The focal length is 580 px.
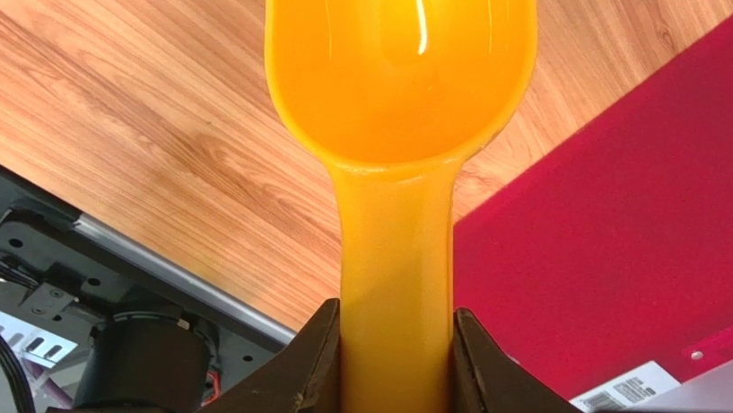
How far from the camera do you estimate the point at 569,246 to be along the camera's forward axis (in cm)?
31.9

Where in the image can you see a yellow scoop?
[402, 40]

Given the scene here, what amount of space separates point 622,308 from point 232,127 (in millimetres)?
257

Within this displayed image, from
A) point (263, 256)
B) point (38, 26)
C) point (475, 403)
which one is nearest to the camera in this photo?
point (475, 403)

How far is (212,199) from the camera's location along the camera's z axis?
0.290 metres

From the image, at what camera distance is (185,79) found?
24.9cm

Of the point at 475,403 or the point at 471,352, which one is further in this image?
the point at 471,352

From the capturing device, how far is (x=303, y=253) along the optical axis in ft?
1.040

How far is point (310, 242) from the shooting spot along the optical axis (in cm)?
31.2

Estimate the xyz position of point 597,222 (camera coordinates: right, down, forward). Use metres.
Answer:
(0.125, 0.009, 0.307)

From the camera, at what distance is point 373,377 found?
0.341 feet

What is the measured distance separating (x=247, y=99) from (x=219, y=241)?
8.9 centimetres

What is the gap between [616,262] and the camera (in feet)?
1.075

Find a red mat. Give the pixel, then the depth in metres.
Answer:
[725, 176], 0.287 metres

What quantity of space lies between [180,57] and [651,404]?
1.306ft

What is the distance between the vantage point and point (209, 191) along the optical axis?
0.288 meters

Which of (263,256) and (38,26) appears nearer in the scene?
(38,26)

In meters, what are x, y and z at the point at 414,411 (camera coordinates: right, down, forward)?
(0.009, 0.037, 0.102)

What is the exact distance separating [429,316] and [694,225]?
26.6 centimetres
